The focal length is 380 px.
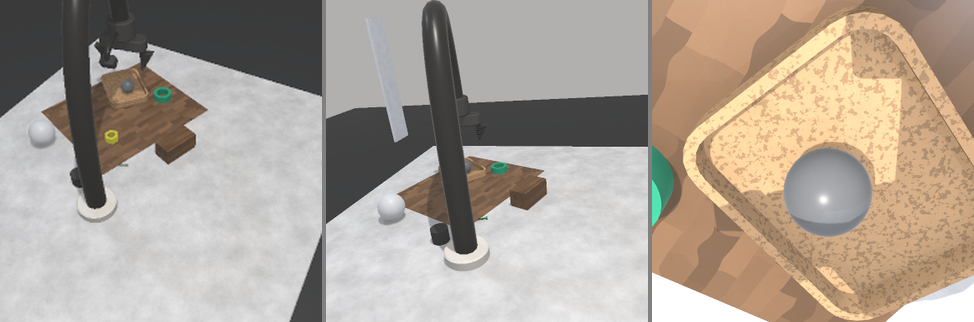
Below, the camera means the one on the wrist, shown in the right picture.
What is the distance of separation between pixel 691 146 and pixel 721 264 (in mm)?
91

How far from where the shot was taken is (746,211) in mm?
193

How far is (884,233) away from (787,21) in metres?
0.12

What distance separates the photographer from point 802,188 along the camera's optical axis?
15.6 cm

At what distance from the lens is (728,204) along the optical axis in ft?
0.60

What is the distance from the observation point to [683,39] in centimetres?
16.1

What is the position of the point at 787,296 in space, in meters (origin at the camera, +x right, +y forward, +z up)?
(-0.016, 0.240, -0.085)

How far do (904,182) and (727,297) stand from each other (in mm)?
136

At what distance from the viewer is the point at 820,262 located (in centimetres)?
22.1

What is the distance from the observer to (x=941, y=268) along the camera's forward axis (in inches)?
8.41

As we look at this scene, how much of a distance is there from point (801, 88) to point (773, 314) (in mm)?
157

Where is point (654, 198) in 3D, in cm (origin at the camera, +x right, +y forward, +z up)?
(-7.6, 18.0, -1.8)

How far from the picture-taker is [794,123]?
6.98 inches

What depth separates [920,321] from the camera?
25.1 centimetres

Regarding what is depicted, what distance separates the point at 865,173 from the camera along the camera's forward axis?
0.540ft

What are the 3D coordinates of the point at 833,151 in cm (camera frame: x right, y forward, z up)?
(0.9, 16.5, 0.4)

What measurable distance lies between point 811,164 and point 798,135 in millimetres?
26
